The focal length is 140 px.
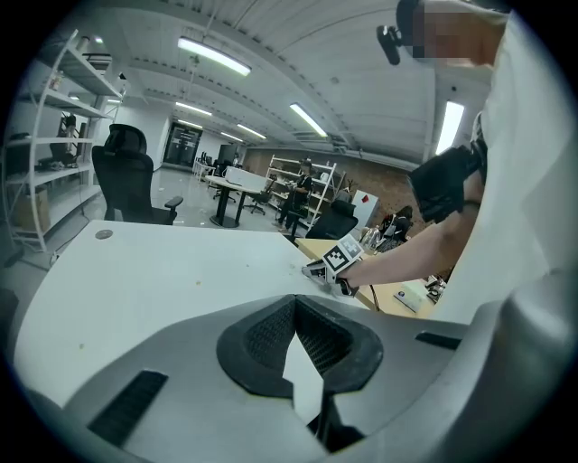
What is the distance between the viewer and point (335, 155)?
399.6 centimetres

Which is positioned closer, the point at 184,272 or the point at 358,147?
the point at 184,272

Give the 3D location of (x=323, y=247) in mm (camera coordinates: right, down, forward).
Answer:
(188, 102, 794)

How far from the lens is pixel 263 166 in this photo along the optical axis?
5.513 m

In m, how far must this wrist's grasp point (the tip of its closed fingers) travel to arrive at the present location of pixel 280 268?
0.340

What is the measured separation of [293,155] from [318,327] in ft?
19.330

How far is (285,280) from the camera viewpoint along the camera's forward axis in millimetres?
388

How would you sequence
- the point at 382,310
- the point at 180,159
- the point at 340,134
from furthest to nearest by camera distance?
the point at 180,159, the point at 340,134, the point at 382,310

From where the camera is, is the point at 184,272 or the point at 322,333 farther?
the point at 184,272

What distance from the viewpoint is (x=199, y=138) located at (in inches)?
174.73

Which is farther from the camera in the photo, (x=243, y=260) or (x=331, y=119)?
(x=331, y=119)

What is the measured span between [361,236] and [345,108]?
2.725 metres

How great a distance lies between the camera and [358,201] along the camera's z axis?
2.998 m

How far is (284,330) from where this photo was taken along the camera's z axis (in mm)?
87

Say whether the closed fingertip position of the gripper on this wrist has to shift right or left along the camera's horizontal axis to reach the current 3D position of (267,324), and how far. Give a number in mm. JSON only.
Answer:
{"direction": "left", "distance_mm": 22}

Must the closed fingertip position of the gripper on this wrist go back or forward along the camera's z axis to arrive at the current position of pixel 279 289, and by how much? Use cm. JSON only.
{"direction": "forward", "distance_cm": 23.5}

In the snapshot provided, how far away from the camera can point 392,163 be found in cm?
267.0

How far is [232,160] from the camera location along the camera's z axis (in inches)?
148.87

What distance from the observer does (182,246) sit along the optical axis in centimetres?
33.7

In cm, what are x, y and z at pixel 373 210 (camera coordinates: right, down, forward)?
(184.1, -45.1, 281.4)

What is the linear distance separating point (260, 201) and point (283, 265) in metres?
3.391

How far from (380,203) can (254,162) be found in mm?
4943

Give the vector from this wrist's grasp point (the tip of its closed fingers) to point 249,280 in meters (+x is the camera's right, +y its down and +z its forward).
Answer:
(-0.118, 0.078, 0.225)

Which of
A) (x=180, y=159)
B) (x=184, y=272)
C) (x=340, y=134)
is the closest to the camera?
(x=184, y=272)

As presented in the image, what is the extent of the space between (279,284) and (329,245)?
57.3 cm

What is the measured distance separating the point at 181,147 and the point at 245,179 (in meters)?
4.926

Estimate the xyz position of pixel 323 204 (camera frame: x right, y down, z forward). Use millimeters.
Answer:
(913, -729, 3834)
